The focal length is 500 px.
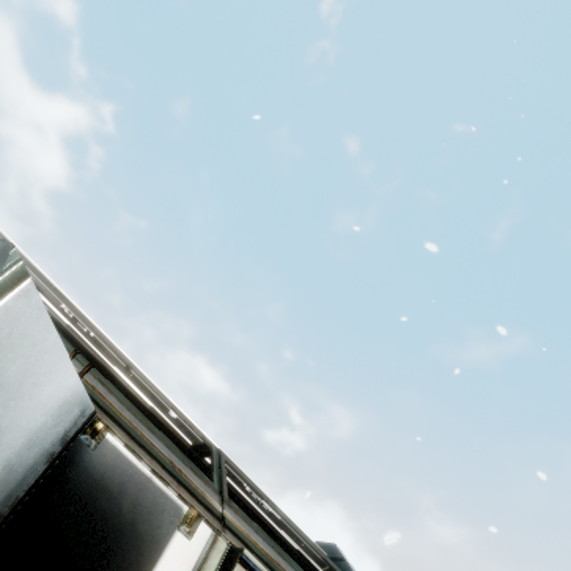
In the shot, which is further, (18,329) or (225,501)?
(225,501)

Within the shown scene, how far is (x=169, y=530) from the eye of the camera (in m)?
3.80

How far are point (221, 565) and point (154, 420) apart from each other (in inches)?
78.5

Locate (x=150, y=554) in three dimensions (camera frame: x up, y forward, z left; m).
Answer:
(-1.82, 3.67, 0.94)

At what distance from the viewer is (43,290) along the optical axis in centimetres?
615

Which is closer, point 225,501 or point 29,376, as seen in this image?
point 29,376

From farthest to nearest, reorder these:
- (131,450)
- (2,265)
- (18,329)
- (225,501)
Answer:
(225,501) → (131,450) → (18,329) → (2,265)

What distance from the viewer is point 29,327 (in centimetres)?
279

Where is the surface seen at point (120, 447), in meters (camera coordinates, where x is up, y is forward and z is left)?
(-1.13, 3.70, 1.18)

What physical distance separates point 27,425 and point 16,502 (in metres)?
0.49

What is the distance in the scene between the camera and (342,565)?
8132 mm

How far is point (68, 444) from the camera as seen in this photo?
3385mm

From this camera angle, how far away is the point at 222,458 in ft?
17.5

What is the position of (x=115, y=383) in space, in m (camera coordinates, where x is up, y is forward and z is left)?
(-1.00, 5.46, 1.82)

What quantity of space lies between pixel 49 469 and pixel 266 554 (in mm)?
2268

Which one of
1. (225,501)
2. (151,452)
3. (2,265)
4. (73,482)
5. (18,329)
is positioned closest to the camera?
(2,265)

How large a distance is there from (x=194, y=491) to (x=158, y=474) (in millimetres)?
457

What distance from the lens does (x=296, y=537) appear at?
7.85 meters

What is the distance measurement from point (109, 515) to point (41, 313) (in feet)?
5.09

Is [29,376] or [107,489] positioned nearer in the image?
[29,376]

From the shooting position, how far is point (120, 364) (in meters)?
6.65

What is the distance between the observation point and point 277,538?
628 cm

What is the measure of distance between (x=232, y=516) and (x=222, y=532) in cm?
33
